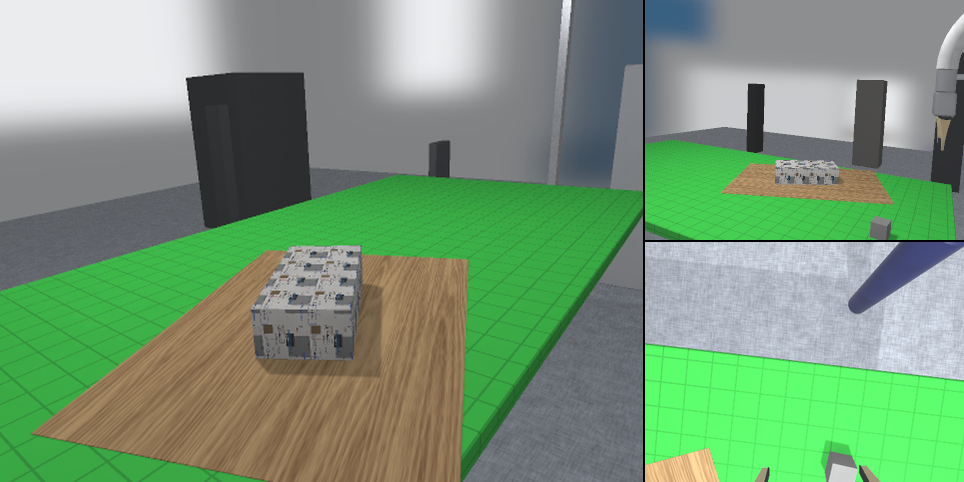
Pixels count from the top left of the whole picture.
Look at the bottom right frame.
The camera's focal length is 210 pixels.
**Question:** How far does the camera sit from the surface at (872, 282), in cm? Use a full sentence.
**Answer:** The surface at (872, 282) is at a depth of 63.4 centimetres.

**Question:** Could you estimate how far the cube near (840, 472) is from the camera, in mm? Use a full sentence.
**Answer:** The depth of the cube near (840, 472) is 341 millimetres.

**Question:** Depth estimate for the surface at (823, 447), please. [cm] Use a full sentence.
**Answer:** The surface at (823, 447) appears at a camera distance of 38.2 centimetres.

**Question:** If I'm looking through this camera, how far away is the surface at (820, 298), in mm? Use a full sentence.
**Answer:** The estimated depth of the surface at (820, 298) from the camera is 972 millimetres.

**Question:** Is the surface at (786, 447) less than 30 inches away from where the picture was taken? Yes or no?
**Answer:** yes

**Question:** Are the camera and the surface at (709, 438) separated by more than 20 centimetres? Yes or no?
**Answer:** yes

